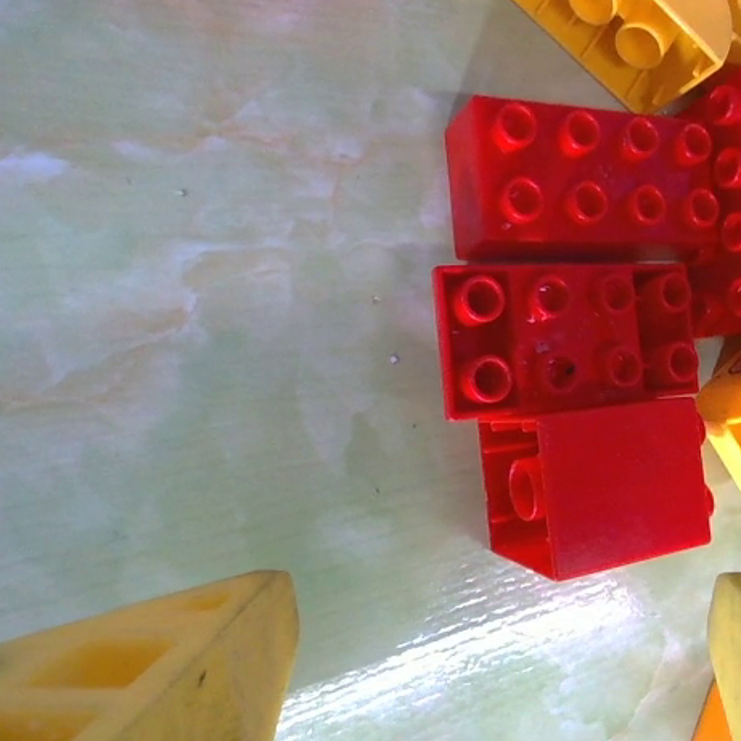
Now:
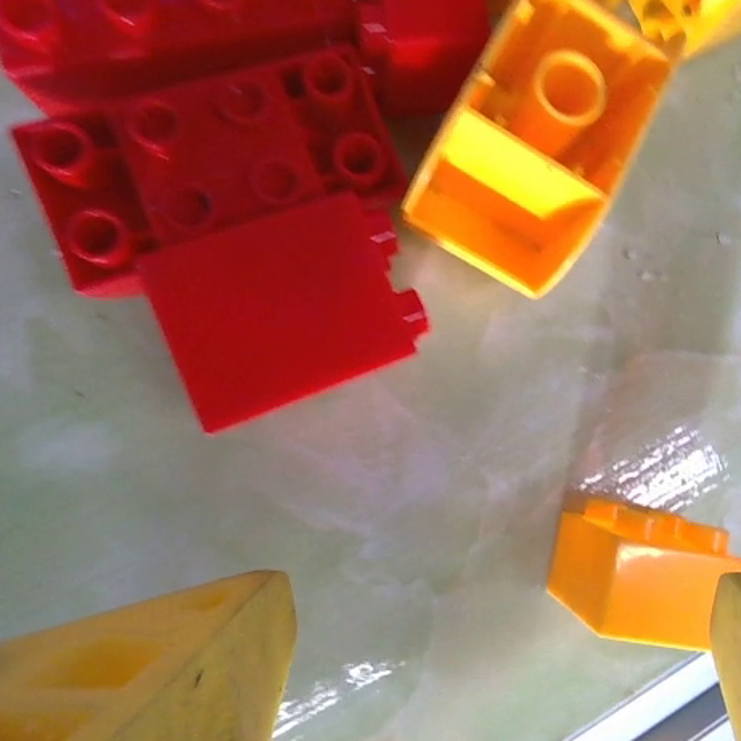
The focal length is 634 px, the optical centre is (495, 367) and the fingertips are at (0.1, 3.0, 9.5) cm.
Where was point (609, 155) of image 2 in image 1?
out of view
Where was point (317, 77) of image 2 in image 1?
[667, 289]
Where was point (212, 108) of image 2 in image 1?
[589, 294]
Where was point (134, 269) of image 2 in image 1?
[501, 410]
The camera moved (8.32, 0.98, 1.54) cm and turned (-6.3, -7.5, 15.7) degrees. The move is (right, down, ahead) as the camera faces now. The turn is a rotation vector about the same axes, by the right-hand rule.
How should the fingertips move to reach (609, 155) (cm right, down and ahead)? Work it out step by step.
Same point in image 1: out of view, so can't triangulate
Estimated depth ≈ 11.7 cm
Right of the camera = (x - centre x) · depth / focal length = (609 - 495) · 11.7 / 634 = 2.1 cm
Down from the camera = (y - centre y) · depth / focal length = (155 - 367) · 11.7 / 634 = -3.9 cm
Offset = (right, down, depth) - fingertips = (2.1, -3.9, 11.7) - (0.1, 3.0, 9.5) = (2.0, -6.9, 2.2) cm
Between the fingers? no
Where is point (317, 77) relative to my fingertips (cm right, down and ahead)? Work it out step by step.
Same point in image 1: (667, 289)
Lens distortion: small
Corrected for the turn = (667, 289) rotated by (6.3, 7.5, -15.7) degrees = (724, 154)
Disparity in x = 724 - 317 = 407 px
Pixels from centre = 724 - 495 = 229 px
Depth = (focal length · move right - pixels from centre · move ahead) / disparity = (634 · 8.32 - 229 · 1.54) / 407 = (5274.88 - 352.66) / 407 = 4922.22 / 407 = 12.1 cm
Right of the camera = (x - centre x) · depth / focal length = (317 - 495) · 12.1 / 634 = -3.4 cm
Down from the camera = (y - centre y) · depth / focal length = (77 - 367) · 12.1 / 634 = -5.5 cm
Offset = (right, down, depth) - fingertips = (-3.4, -5.5, 12.1) - (0.1, 3.0, 9.5) = (-3.5, -8.5, 2.6) cm
Between the fingers? no
